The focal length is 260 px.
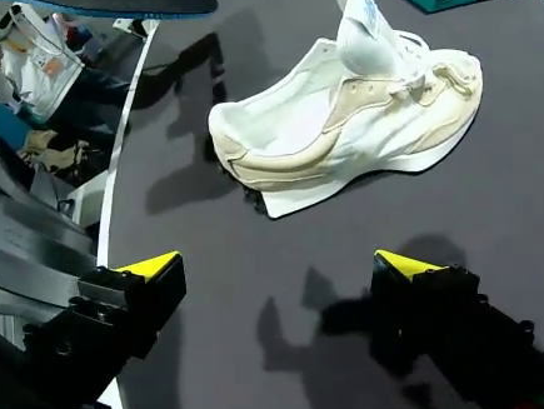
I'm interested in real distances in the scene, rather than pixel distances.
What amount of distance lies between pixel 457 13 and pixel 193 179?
0.505 metres

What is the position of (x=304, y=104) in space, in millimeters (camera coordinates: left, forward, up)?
(-31, 238, 95)

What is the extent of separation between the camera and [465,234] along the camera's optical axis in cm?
19.4

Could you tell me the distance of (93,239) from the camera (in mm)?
670

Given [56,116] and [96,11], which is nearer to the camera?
[96,11]

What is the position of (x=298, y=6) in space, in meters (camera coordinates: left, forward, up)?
(-0.052, 0.426, 0.395)

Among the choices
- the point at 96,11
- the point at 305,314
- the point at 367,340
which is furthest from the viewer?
the point at 305,314

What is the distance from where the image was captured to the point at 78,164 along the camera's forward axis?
4.852ft

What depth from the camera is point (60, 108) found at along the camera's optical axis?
91.8cm

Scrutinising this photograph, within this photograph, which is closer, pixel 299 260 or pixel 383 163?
pixel 383 163

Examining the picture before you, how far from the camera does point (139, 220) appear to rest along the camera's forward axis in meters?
0.355

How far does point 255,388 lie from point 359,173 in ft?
0.774

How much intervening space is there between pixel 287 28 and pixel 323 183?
341 mm

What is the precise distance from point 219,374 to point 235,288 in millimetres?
99

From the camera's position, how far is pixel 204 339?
9.95 inches

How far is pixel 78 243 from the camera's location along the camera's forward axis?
22.71 inches

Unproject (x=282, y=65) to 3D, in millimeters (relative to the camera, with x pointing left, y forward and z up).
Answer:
(-15, 365, 210)

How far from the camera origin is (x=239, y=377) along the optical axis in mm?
225

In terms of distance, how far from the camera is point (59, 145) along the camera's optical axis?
1524 millimetres

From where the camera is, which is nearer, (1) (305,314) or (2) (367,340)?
(2) (367,340)

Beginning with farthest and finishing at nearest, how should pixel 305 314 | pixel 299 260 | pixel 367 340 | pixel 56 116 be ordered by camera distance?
pixel 56 116 > pixel 299 260 > pixel 305 314 > pixel 367 340

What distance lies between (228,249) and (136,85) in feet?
1.693
